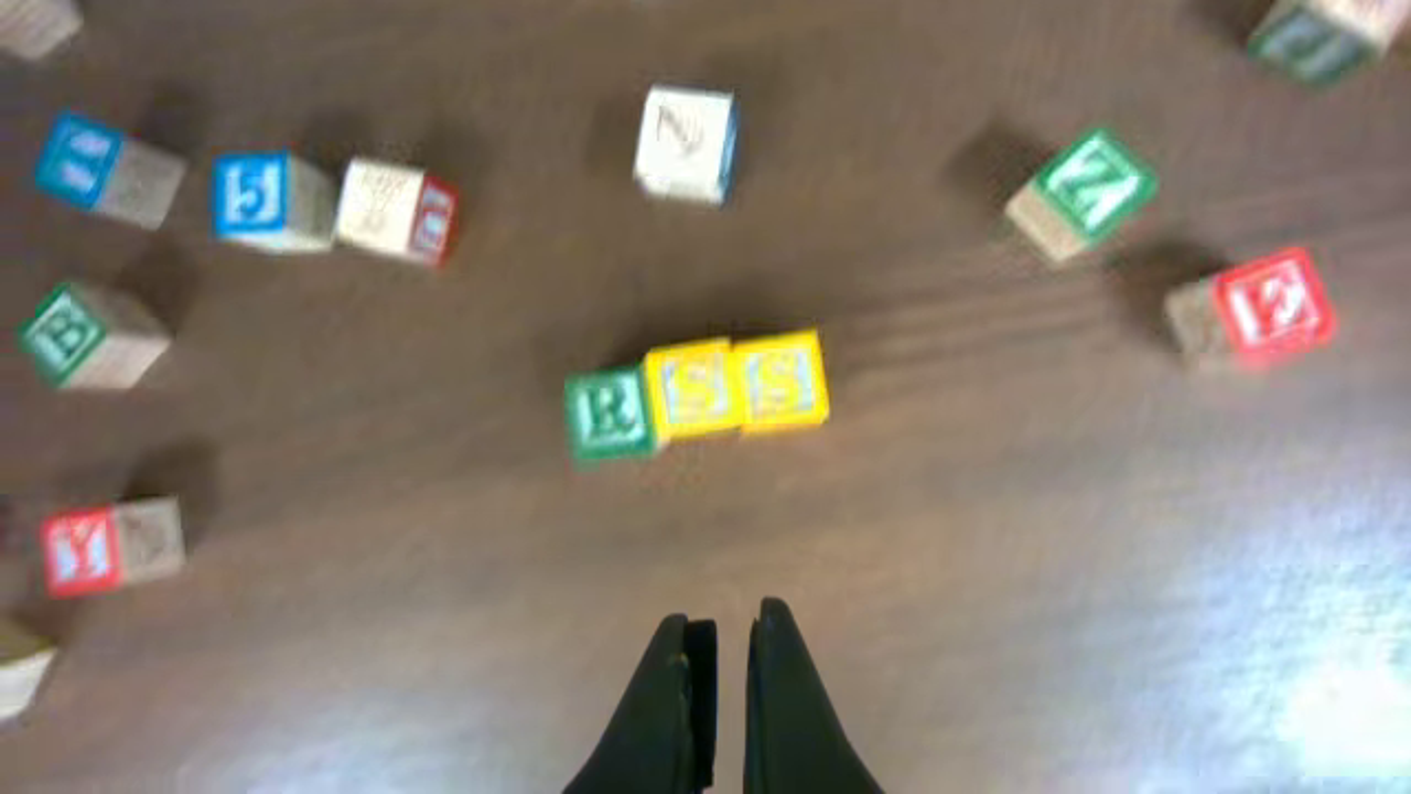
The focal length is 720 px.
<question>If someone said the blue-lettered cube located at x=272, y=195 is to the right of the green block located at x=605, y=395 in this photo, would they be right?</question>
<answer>no</answer>
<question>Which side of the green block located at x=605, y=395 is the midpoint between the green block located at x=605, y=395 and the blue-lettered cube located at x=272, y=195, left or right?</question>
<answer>left</answer>
